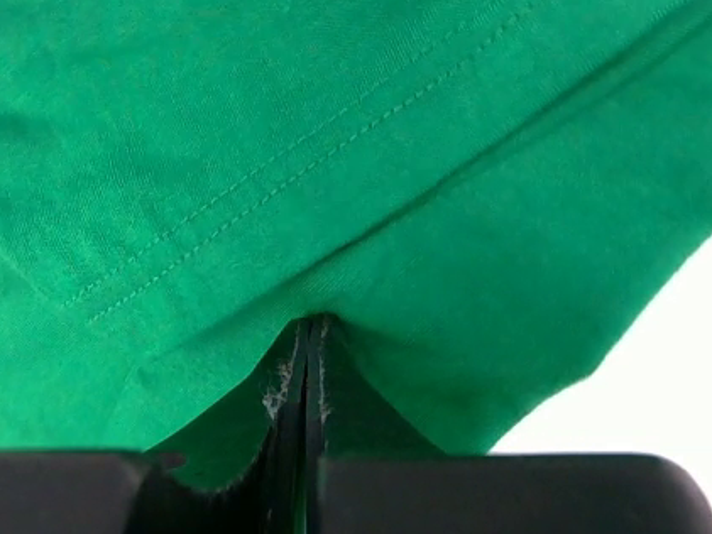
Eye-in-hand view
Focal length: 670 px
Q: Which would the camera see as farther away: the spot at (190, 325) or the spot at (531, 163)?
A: the spot at (190, 325)
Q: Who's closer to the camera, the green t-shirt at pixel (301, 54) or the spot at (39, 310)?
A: the green t-shirt at pixel (301, 54)
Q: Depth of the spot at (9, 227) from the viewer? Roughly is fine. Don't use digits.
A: six inches
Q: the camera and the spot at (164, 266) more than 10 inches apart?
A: no
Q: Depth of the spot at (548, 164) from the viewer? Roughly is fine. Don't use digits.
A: five inches
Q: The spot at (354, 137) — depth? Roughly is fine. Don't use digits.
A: five inches
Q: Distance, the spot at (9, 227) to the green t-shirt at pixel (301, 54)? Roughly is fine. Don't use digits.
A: three inches
